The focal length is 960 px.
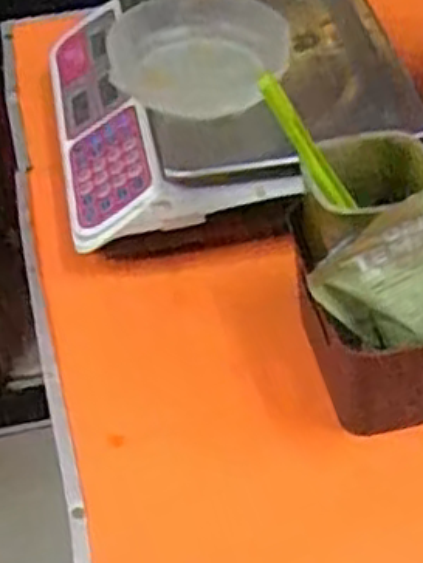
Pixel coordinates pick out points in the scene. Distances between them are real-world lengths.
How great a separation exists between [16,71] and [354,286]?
0.584m

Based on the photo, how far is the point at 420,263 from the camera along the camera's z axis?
2.059ft

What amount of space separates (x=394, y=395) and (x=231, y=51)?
0.362 metres

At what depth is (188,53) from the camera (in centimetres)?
88.4

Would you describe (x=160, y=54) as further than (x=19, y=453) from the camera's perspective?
No

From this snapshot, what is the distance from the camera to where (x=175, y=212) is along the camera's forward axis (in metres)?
0.795

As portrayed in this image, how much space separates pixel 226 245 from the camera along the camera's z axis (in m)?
0.836

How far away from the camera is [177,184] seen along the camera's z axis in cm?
78.2

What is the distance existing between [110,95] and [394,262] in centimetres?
35.0

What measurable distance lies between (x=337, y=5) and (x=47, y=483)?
97.1 cm

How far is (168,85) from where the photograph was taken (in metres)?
0.854

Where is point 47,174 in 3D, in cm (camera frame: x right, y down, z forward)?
(-15.3, -9.9, 90.2)

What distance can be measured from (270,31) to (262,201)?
0.550ft

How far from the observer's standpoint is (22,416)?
159.5 centimetres

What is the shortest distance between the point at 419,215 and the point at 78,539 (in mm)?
326

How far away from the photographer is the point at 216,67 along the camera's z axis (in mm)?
873

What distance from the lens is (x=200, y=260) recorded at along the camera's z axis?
82.9cm

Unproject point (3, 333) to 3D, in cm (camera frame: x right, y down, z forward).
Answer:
(-33.5, 8.5, 154.6)

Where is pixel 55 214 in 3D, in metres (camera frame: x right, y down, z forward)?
(-0.137, -0.058, 0.847)
